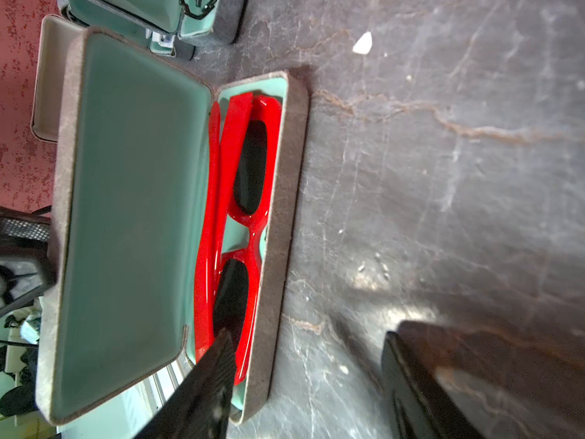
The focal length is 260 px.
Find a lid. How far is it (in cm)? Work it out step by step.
Pixel: (133, 130)
Endpoints: (111, 396), (142, 49)
Apparent span = sqrt((142 - 111)**2 + (396 - 49)**2) = 348 px
True span ~ 16.5 cm
Depth = focal length * true span / apparent span = 260 * 16.5 / 348 = 12.3 cm
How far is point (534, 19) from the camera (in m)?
0.075
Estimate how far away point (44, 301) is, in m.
0.114
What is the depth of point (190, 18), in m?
0.192
